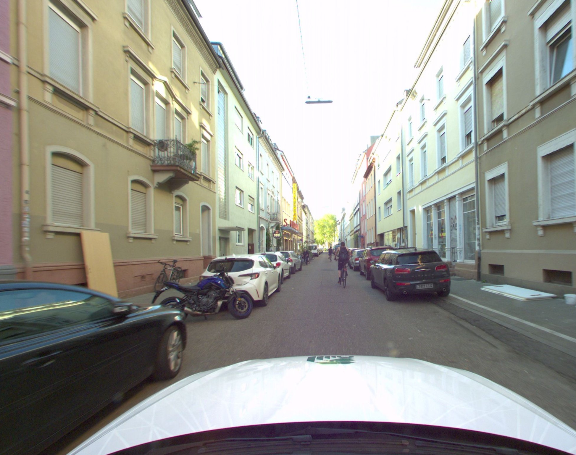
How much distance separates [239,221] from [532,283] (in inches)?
685

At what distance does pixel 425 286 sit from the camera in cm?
719

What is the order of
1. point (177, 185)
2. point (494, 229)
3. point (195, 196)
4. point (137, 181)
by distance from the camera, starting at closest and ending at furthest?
point (494, 229) < point (137, 181) < point (177, 185) < point (195, 196)

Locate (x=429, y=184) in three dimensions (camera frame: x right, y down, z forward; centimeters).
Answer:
(788, -235, 1516)

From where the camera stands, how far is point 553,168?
6.66 meters

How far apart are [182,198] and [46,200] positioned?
20.4ft

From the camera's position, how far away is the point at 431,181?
14.8 meters

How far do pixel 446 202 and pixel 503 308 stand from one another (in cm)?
856

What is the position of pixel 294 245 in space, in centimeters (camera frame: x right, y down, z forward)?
(145, 341, 5412)

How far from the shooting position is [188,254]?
525 inches

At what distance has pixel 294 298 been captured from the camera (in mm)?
8785

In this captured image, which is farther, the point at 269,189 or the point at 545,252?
the point at 269,189

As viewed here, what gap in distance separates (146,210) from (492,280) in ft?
40.2

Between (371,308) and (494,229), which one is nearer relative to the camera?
(371,308)

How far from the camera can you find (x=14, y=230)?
6459 mm

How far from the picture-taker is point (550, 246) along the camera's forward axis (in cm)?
650

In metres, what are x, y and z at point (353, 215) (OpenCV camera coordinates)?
(13.92, -2.37, 59.08)

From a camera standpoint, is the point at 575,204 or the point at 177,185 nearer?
the point at 575,204

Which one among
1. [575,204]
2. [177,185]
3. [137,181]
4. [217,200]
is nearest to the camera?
[575,204]

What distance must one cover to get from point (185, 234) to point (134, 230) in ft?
10.2

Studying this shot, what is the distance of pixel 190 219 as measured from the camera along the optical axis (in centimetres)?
1374

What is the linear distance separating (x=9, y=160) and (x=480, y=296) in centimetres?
1104

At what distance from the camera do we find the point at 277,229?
116ft
